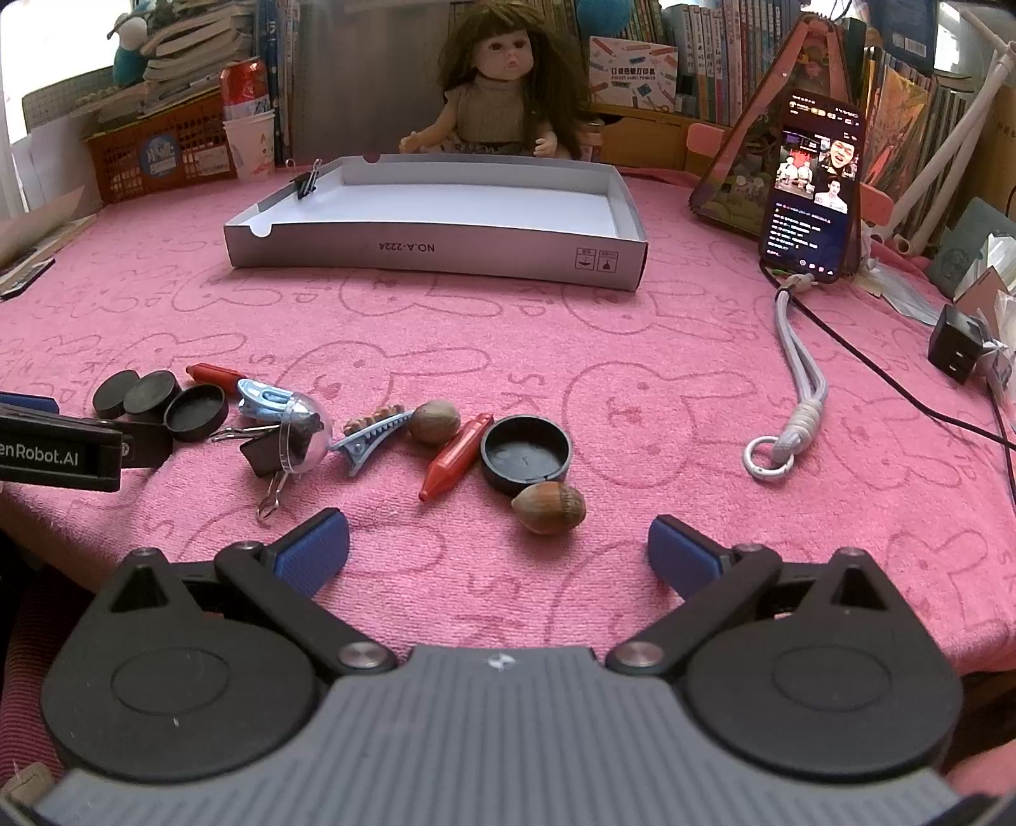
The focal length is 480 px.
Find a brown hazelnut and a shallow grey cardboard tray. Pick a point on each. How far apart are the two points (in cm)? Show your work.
Brown hazelnut: pixel (550, 507), depth ≈ 14.9 cm
Shallow grey cardboard tray: pixel (439, 251), depth ≈ 29.0 cm
Difference in the image plane ≈ 14.2 cm
Depth difference = 29.0 - 14.9 = 14.1 cm
Distance = √(difference in the image plane² + depth difference²) = √(14.2² + 14.1²) = 20.0 cm
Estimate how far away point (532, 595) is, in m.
0.142
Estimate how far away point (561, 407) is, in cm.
21.0
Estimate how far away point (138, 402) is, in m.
0.184
